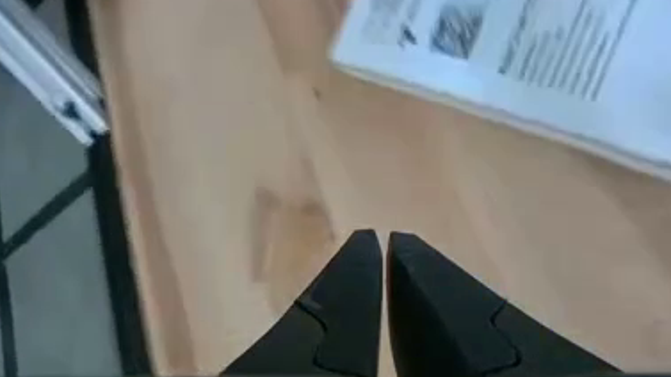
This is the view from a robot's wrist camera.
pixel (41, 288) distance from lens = 188 centimeters
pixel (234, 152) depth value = 22 centimeters
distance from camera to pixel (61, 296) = 180 centimeters
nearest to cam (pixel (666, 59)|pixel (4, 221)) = Pixel (666, 59)
